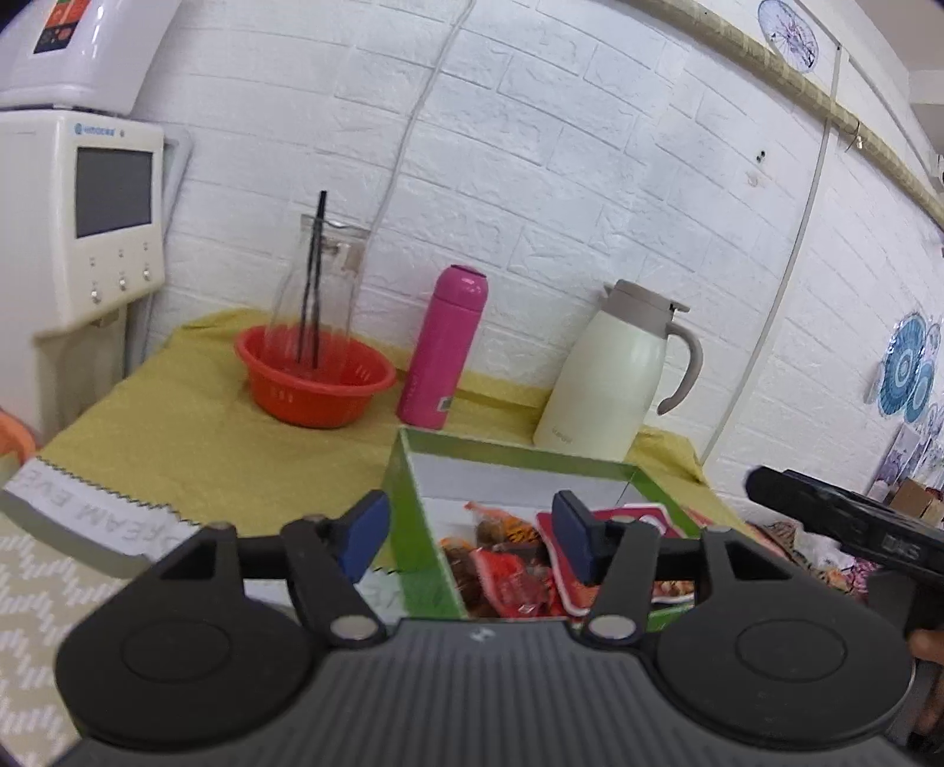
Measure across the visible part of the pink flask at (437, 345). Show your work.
True size ≈ 6.3 cm
Endpoints: (418, 339), (467, 355)
Apparent size = √((467 - 418)² + (355 - 339)²) = 52 px
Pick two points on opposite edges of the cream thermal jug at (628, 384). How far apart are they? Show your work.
True size ≈ 15.9 cm
Endpoints: (567, 354), (675, 408)
Apparent size = √((675 - 567)² + (408 - 354)²) = 121 px
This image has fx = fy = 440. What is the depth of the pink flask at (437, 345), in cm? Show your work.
Depth = focal length × true size / apparent size = 440 × 6.3 / 52 = 53.3 cm
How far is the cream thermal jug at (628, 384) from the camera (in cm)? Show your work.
Depth = focal length × true size / apparent size = 440 × 15.9 / 121 = 57.8 cm
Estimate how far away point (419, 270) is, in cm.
55.8
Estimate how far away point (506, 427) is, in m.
0.62
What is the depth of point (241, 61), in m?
0.39
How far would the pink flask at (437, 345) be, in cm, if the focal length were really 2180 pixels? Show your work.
Depth = focal length × true size / apparent size = 2180 × 6.3 / 52 = 264.1 cm
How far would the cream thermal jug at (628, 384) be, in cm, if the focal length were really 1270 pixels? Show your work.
Depth = focal length × true size / apparent size = 1270 × 15.9 / 121 = 166.9 cm
